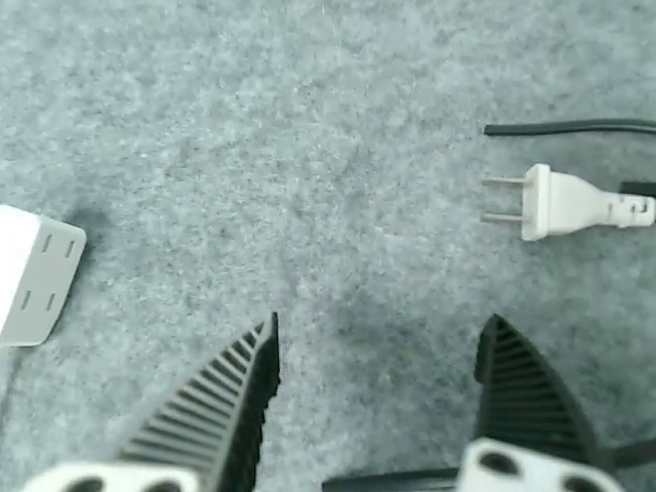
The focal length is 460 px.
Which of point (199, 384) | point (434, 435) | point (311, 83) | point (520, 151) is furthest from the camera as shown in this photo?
point (311, 83)

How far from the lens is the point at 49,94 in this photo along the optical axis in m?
0.217

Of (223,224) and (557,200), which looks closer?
(557,200)

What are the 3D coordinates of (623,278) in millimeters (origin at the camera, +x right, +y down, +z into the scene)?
(99, 10, 154)

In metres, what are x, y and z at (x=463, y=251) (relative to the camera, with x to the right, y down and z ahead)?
(0.049, 0.002, 0.164)

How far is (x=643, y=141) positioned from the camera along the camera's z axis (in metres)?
0.166

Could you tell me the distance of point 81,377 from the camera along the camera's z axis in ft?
0.569

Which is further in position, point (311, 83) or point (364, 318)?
point (311, 83)

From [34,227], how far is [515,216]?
0.173m

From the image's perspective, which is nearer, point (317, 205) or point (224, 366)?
point (224, 366)

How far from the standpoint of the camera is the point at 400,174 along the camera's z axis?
17.7cm

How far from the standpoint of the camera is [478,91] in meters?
0.182

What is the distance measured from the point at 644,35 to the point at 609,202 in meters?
0.079

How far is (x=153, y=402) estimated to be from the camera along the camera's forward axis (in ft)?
0.546

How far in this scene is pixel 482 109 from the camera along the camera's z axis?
0.589ft

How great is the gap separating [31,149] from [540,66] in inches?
8.66

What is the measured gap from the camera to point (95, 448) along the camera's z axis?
0.165 m

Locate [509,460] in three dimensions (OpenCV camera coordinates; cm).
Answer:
(2.9, 3.4, 7.4)

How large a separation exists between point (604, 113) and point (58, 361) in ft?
0.738

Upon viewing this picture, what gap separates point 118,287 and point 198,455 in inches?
4.72

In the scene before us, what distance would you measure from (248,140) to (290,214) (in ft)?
0.126

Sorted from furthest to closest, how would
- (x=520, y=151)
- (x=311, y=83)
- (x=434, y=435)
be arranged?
(x=311, y=83)
(x=520, y=151)
(x=434, y=435)

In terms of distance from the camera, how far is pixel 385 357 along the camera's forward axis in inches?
6.23
